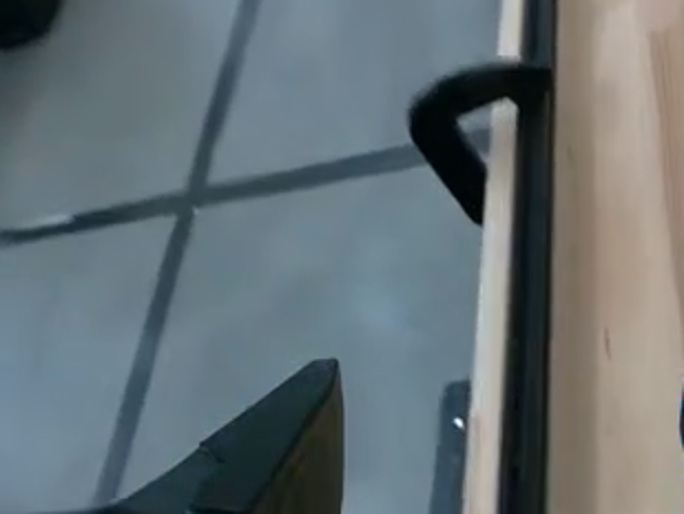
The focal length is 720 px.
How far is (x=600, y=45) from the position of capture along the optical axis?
1.474 ft

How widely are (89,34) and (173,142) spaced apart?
3.049ft

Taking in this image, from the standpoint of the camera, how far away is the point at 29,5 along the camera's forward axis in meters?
3.109

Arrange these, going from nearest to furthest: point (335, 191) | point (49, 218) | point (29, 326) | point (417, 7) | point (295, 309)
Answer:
1. point (295, 309)
2. point (335, 191)
3. point (417, 7)
4. point (29, 326)
5. point (49, 218)

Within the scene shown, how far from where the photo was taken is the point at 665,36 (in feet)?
1.394

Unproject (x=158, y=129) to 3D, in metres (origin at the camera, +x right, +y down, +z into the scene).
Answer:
(-0.560, -0.398, 2.426)

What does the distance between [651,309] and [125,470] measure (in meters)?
1.647

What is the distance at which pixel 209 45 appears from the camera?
2506 mm

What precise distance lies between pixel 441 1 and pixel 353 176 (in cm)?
56.9

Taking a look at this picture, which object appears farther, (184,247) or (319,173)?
(184,247)

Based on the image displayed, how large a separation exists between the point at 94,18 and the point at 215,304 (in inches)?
66.09

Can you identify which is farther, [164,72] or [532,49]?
[164,72]

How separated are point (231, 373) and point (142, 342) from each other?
34.6 centimetres

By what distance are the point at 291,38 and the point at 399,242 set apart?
941 millimetres

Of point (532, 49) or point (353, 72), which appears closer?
point (532, 49)

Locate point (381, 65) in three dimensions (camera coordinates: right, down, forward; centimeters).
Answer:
(11.3, -51.6, 197.0)

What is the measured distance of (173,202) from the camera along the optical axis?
219.1 centimetres

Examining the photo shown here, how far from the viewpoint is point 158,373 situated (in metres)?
1.879

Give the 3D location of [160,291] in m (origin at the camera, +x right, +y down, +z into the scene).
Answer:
(-0.467, 0.093, 2.027)

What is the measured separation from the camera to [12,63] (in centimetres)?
320.4

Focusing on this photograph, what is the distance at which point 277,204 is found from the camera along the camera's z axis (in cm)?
193.4

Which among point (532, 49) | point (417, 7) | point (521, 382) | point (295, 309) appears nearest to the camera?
point (521, 382)

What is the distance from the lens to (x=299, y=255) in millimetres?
1794
